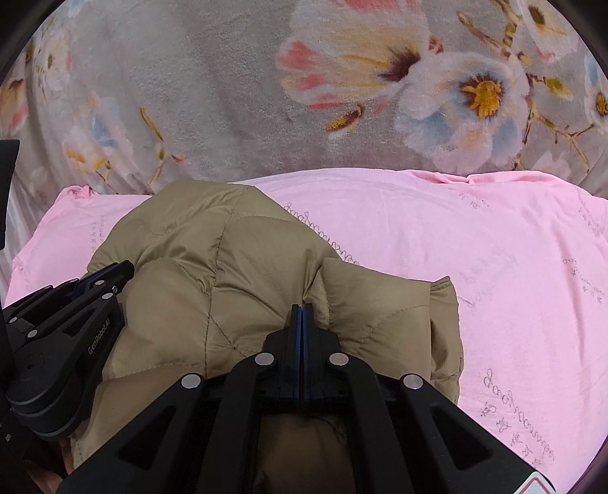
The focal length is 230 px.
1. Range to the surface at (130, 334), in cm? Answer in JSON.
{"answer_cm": 8.8}
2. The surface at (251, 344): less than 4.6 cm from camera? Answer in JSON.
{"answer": false}
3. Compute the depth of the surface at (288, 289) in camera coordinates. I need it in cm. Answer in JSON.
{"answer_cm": 12.2}
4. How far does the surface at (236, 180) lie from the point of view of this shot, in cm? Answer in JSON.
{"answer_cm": 34.2}
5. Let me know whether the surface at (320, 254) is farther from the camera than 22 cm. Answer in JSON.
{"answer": false}
